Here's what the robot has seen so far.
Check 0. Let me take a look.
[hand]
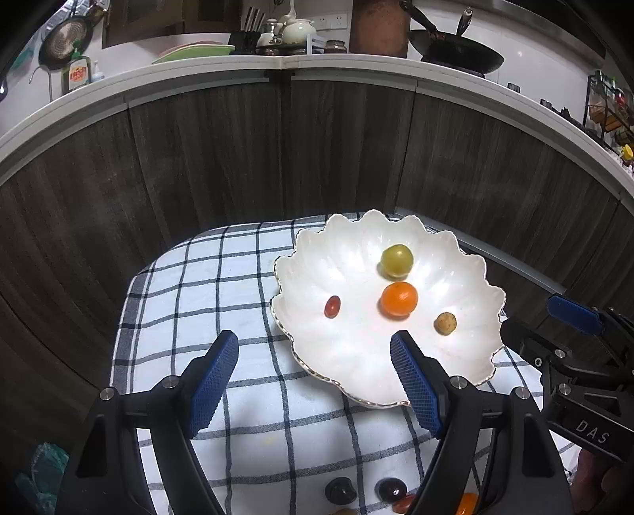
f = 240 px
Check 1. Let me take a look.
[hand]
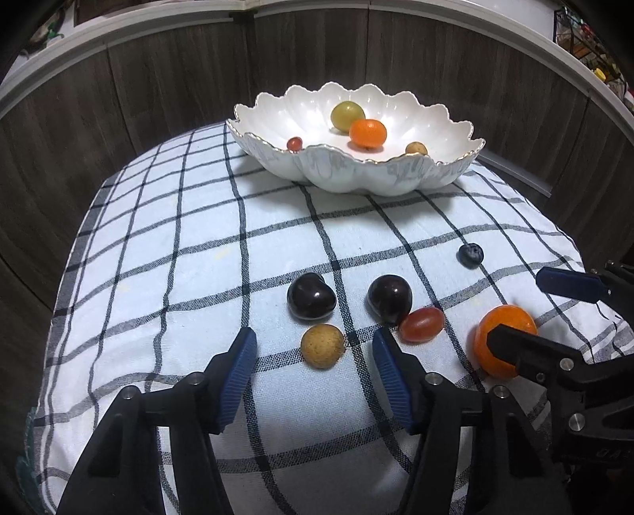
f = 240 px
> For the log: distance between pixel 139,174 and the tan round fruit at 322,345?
~352 mm
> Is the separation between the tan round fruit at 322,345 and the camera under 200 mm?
yes
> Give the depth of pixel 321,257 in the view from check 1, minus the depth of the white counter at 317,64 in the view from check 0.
-274 mm
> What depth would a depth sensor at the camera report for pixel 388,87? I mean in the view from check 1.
~469 mm
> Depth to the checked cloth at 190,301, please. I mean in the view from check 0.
~301 mm
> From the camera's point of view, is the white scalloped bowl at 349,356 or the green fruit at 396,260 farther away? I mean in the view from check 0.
the green fruit
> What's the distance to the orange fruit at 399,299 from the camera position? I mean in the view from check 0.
~275 mm
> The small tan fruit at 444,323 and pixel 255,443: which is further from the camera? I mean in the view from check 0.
the small tan fruit at 444,323
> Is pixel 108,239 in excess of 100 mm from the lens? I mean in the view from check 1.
yes
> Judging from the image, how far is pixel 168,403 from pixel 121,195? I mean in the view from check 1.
~307 mm
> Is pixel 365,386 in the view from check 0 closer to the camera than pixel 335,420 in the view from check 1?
no
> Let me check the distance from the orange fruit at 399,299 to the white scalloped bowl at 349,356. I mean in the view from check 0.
~90 mm
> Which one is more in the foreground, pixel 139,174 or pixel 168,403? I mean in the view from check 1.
pixel 168,403
